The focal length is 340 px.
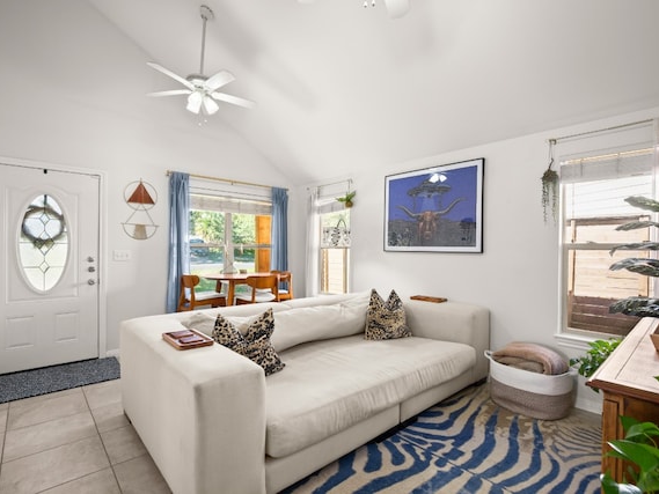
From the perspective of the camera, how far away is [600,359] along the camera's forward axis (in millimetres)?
2208

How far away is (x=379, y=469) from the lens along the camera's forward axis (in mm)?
1923

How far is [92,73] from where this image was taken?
3900mm

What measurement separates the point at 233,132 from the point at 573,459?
5041 mm

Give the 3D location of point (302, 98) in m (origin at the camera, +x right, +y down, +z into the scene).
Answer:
(-0.30, -1.68, 3.90)

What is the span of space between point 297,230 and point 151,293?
2.34 metres

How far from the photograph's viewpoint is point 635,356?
4.46 feet

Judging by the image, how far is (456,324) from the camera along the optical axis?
10.1 feet

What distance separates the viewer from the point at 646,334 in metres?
1.67

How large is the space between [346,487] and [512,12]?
10.2ft

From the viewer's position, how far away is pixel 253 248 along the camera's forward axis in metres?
5.39

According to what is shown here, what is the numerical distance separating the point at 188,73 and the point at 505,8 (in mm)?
3658

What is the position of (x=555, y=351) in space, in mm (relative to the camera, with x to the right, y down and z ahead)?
(1902, 877, 2839)

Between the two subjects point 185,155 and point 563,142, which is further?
point 185,155

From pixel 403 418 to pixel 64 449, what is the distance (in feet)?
7.07

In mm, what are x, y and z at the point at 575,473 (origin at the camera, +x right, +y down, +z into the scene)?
(1370, 1264, 1877)

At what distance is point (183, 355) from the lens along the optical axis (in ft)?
5.50

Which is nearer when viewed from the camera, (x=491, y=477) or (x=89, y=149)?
(x=491, y=477)

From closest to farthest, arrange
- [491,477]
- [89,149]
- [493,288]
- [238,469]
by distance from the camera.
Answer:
[238,469]
[491,477]
[493,288]
[89,149]

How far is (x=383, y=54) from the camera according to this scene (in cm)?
294

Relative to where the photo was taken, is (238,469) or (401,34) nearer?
(238,469)

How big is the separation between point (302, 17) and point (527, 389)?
351cm

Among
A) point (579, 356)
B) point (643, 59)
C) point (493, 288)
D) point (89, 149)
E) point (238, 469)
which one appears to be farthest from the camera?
point (89, 149)
